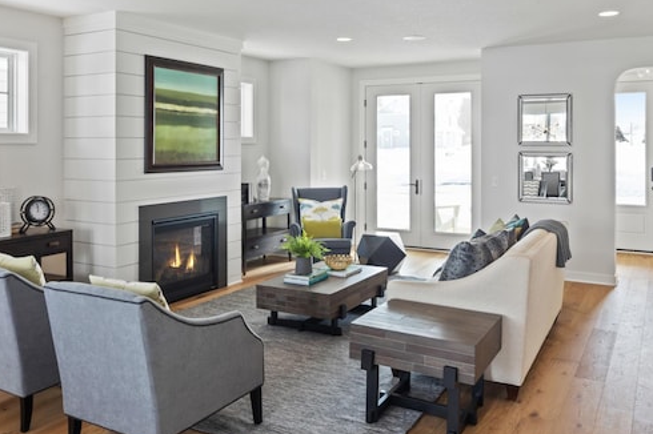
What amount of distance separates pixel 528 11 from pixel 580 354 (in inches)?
108

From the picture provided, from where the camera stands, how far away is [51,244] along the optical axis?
4576 millimetres

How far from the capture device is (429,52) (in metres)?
6.93

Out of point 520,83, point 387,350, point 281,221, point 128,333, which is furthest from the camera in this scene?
point 281,221

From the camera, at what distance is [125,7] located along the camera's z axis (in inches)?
184

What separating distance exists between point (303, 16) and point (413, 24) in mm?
1056

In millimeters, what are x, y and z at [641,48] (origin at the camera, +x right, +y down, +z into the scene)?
(3141, -1680, 5664)

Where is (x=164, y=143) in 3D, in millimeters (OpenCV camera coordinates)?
(-1457, -669, 5304)

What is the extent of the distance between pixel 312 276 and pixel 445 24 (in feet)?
8.79

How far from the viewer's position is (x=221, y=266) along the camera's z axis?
599 cm

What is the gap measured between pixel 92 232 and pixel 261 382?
2731 mm

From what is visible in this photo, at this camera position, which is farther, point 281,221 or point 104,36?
point 281,221

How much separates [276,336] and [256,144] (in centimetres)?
371

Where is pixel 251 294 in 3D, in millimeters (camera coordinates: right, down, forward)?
(-727, 754, 5708)

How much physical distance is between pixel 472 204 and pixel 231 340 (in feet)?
18.6

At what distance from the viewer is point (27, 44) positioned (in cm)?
484

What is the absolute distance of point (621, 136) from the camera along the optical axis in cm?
773

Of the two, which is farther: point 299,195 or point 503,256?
point 299,195

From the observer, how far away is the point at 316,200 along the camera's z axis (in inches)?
275

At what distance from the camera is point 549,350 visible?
13.4 ft

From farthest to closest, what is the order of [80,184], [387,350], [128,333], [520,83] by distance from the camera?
[520,83] → [80,184] → [387,350] → [128,333]

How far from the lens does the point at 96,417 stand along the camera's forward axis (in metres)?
2.60
